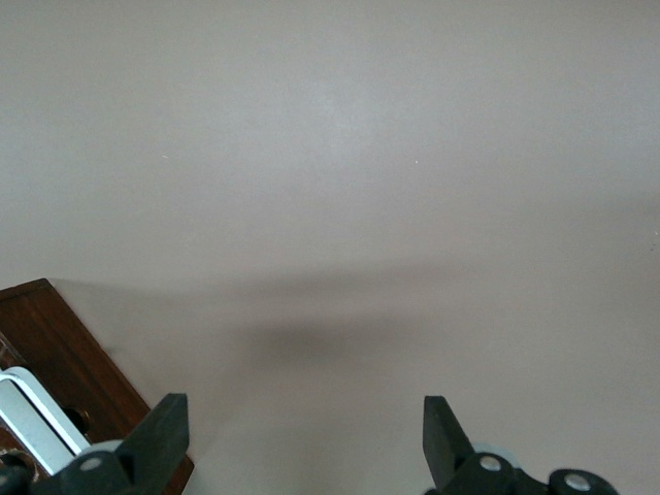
(1) Starting from the current fingertip position, how should the arm move in the gripper frame to reach the white bar handle at (32,419)? In inches, please. Format: JSON Use signs: + is right and up and forward.
Solution: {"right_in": -11.7, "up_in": -6.2, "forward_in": 8.9}
